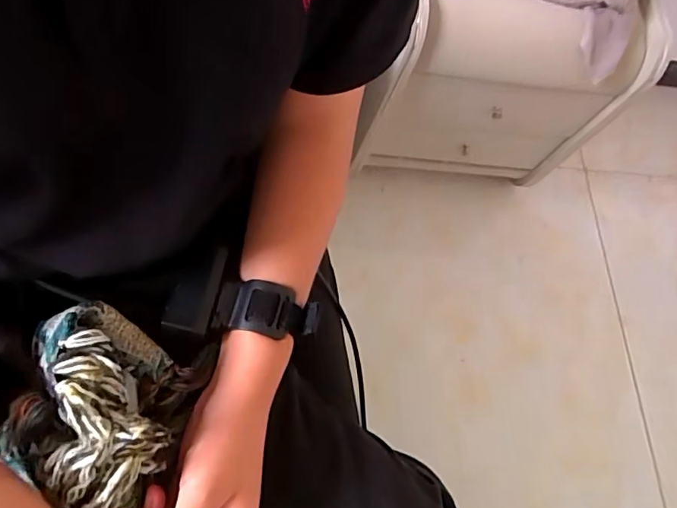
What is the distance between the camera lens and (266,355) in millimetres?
335

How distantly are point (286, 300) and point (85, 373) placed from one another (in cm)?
12.9

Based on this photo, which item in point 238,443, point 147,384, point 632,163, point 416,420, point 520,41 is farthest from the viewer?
point 632,163

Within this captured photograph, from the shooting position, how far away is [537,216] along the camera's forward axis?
4.153 feet

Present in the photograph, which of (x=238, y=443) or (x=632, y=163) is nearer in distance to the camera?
(x=238, y=443)

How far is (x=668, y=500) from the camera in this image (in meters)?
1.06

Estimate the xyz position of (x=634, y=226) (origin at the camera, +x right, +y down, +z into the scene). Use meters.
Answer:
(0.719, -0.068, 1.291)

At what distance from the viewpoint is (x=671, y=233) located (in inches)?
50.92

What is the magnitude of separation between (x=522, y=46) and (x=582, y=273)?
588 millimetres

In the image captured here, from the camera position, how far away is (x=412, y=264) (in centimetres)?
116.0

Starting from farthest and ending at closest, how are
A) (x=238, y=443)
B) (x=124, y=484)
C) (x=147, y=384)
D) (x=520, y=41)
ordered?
(x=520, y=41)
(x=147, y=384)
(x=238, y=443)
(x=124, y=484)

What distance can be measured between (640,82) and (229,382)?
0.87 metres

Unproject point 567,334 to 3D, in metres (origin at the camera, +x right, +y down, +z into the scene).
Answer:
(0.494, 0.175, 1.151)

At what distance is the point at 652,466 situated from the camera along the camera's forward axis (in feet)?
3.55

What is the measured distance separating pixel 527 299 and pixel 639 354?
249 mm

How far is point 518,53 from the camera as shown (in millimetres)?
859

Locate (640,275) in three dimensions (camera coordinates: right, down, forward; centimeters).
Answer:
(69.0, 4.9, 122.0)

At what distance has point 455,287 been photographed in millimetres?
1152

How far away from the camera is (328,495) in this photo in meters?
0.34

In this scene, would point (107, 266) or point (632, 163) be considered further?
point (632, 163)

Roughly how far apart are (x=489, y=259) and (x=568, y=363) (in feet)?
0.89

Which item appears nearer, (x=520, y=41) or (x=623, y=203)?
(x=520, y=41)

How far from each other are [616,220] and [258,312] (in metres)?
1.20
